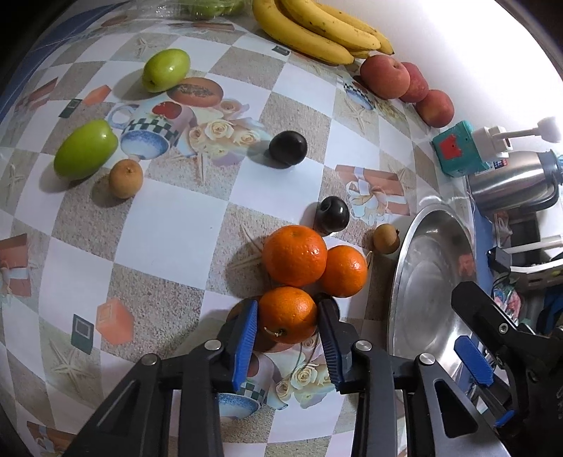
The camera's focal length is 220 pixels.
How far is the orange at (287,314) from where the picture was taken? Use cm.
approx. 11.5cm
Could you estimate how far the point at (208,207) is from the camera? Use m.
approx. 0.139m
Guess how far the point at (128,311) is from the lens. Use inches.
approx. 4.3in
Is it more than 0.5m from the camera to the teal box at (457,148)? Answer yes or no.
no
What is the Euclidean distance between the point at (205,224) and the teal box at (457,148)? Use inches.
approx. 14.8in
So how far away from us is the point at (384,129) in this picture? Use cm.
approx. 22.4cm
